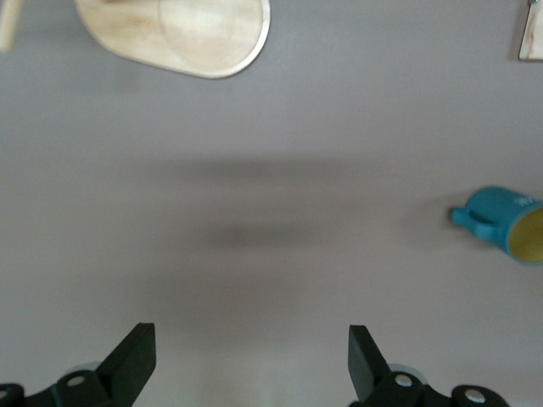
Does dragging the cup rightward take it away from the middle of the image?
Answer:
Yes.
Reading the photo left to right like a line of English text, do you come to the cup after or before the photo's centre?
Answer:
After.
